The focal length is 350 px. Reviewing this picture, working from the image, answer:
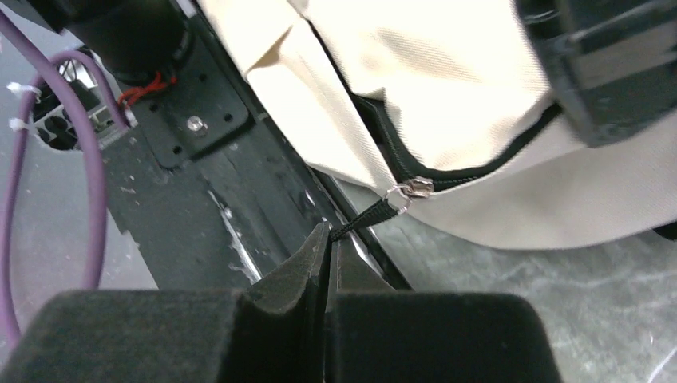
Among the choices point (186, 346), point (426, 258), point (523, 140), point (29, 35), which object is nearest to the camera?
point (186, 346)

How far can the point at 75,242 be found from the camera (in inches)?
8.90

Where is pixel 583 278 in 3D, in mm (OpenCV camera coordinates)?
(138, 51, 198)

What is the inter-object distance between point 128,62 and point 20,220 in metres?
0.131

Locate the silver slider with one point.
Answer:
(409, 191)

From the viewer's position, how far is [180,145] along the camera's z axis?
0.236 metres

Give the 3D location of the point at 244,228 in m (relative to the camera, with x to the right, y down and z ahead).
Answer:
(-0.063, 0.024, 0.219)

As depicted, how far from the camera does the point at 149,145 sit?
0.790 ft

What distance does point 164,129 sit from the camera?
0.240 metres

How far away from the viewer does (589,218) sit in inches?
6.53

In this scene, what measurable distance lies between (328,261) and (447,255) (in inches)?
4.97

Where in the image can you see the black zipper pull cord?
(370, 216)

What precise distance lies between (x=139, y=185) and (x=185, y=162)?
0.035m

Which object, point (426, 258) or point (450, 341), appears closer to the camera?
point (450, 341)

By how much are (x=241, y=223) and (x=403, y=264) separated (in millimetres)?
105

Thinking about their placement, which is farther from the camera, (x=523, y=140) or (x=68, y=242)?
(x=68, y=242)

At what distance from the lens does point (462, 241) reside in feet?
0.690

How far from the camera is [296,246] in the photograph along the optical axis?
0.215 m

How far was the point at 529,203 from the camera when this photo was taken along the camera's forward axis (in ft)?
0.564
